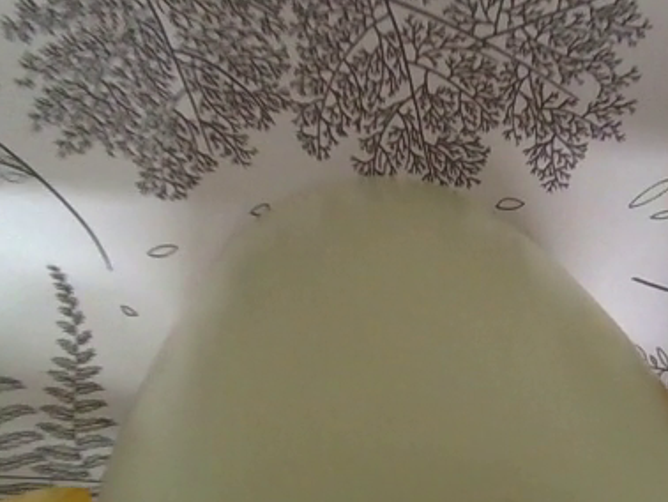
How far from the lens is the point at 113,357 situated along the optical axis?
14.8 centimetres

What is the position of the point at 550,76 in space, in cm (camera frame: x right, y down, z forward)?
(4.3, -3.4, 13.4)

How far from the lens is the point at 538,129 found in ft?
0.446

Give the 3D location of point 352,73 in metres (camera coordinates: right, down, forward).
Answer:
(0.004, -0.035, 0.135)

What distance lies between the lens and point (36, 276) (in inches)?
5.69

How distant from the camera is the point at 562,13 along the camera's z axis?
0.131 meters

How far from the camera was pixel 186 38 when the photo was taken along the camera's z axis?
134 mm

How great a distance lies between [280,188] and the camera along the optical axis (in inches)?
5.50

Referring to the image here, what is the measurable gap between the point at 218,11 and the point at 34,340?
0.077 meters

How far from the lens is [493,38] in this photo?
133 millimetres

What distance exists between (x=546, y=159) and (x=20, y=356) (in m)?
0.117

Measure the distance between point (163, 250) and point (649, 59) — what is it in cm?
10.5

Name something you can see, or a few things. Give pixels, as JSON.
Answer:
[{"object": "pale green mug", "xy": [400, 421]}]

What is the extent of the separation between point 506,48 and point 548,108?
15 millimetres

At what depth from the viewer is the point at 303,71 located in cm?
13.5
